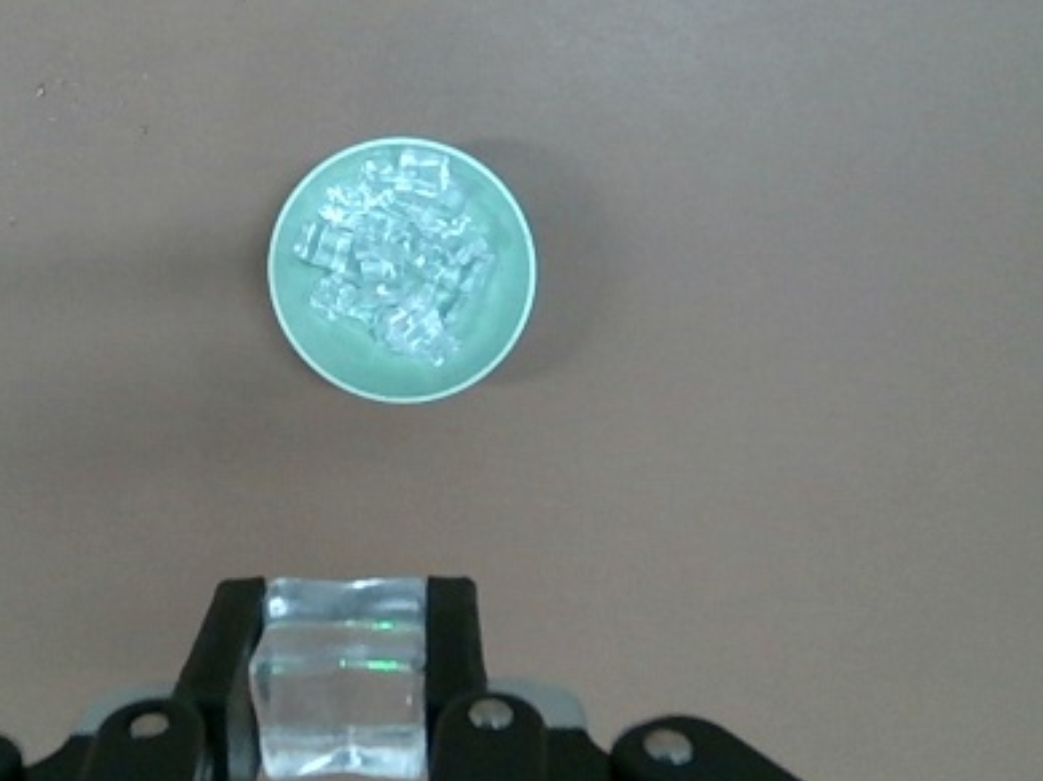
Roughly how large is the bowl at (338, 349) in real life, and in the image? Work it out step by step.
Actual size ≈ 13.6 cm
Edge pixels: (268, 270), (536, 270)
Apparent size = 536 - 268 = 268 px
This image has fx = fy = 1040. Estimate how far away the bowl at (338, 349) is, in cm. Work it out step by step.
Distance from the camera = focal length · actual size / apparent size = 1040 · 13.6 / 268 = 52.8 cm
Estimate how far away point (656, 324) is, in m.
0.57
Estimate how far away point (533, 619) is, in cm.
59.8
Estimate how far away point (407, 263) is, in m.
0.55
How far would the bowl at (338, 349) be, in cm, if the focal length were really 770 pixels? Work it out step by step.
Distance from the camera = focal length · actual size / apparent size = 770 · 13.6 / 268 = 39.1 cm
